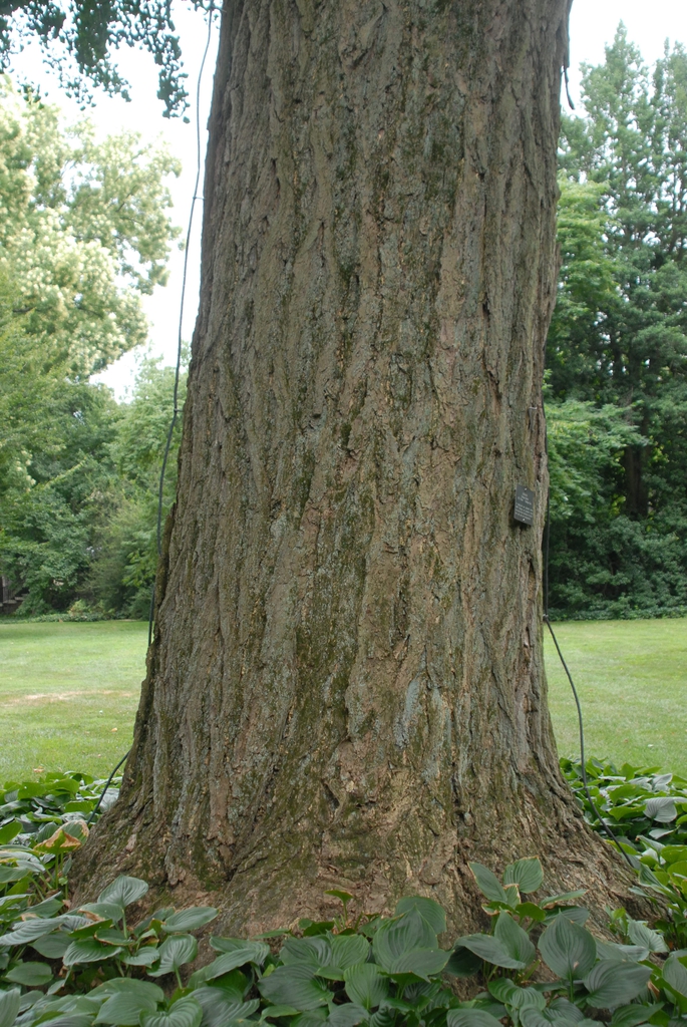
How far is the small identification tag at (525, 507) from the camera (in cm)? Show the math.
Endpoints: (526, 487), (523, 523)
Physical size ≈ 15.6 cm
Size in pixels = √((526 - 523)² + (523 - 487)²) = 36 px
Focal length ≈ 1200 px
Distance = focal length × physical size / size in pixels = 1200 × 15.6 / 36 = 520.0 cm
